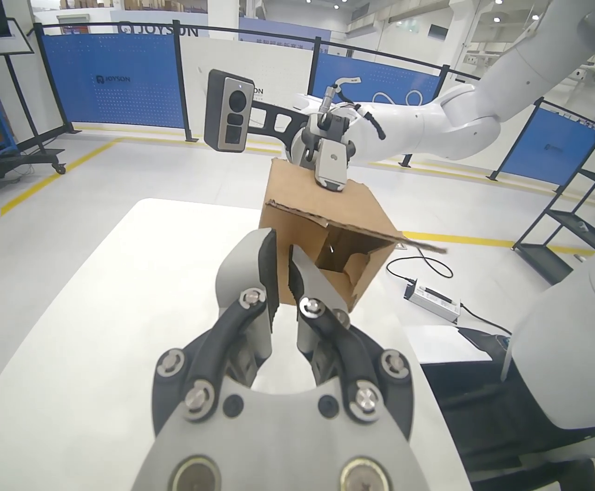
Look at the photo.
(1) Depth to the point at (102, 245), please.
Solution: Estimated at 44.0 centimetres.
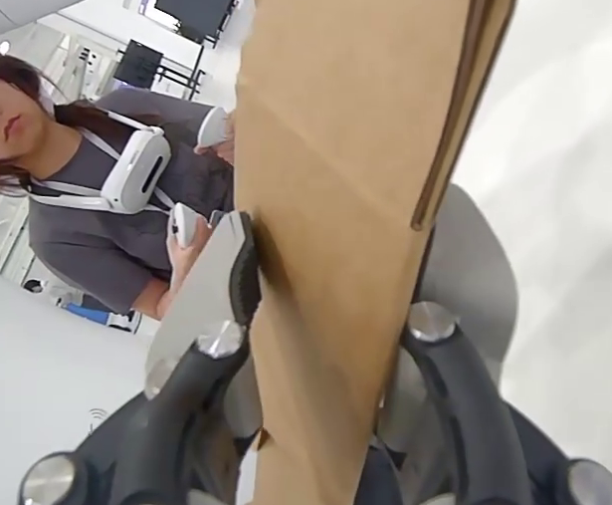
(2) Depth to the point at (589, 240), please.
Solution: Estimated at 28.7 centimetres.
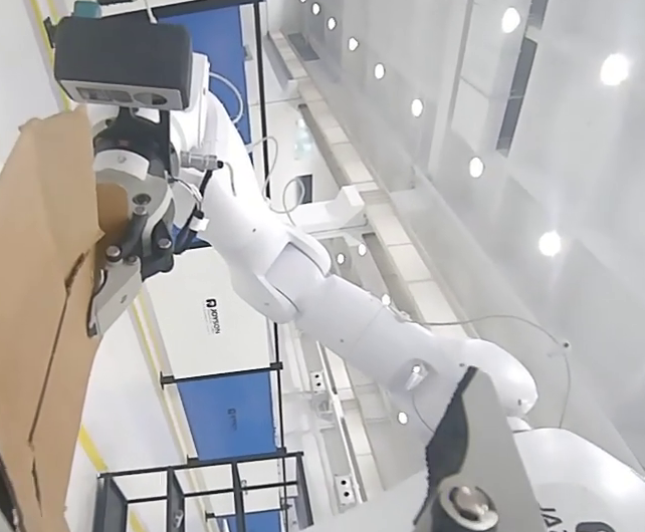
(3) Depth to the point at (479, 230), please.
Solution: Estimated at 566.2 centimetres.
